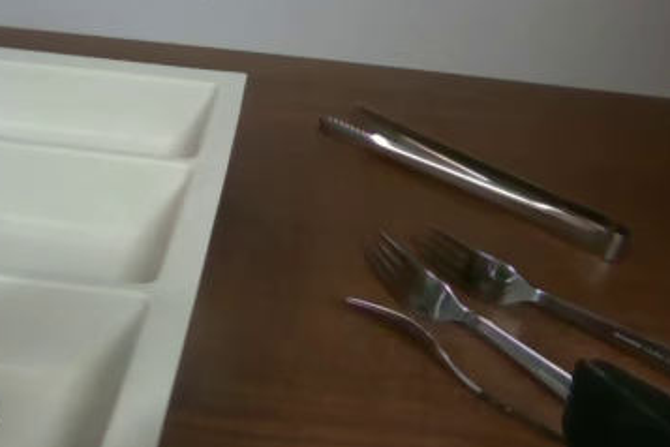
> In a top-bottom mirrored copy of this photo, which side shows the slim steel utensil at x=580, y=224, right or left?
(1) right
(2) left
1
> To move the thin metal utensil at x=393, y=316 onto the spot of the slim steel utensil at x=580, y=224 by the shortest path, which way does it go in the image, right or left?
(1) left
(2) right
2
